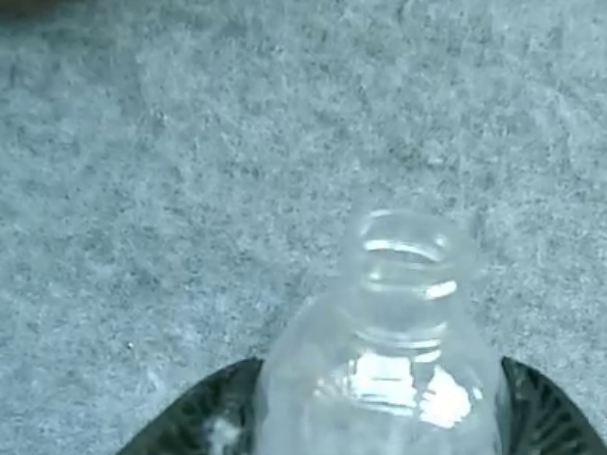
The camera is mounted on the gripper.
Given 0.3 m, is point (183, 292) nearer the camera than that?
yes
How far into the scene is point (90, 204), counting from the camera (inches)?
9.2 in
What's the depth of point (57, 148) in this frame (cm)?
23.1 cm
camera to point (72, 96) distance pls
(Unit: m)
0.230 m
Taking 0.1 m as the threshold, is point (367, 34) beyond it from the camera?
yes
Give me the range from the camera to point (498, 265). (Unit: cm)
24.4 cm
